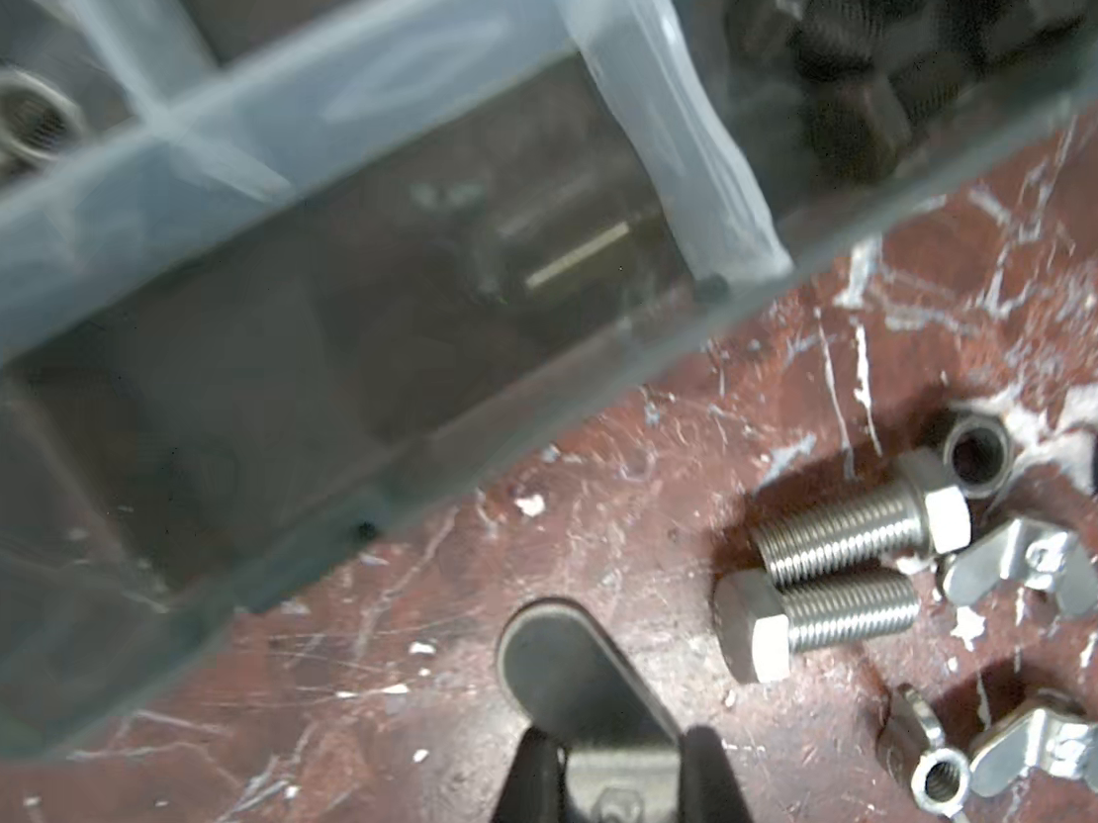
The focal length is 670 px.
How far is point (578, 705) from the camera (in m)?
0.087
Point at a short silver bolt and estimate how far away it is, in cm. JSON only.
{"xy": [911, 517], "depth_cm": 16.3}
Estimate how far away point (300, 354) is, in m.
0.152
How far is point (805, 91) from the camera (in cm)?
16.6
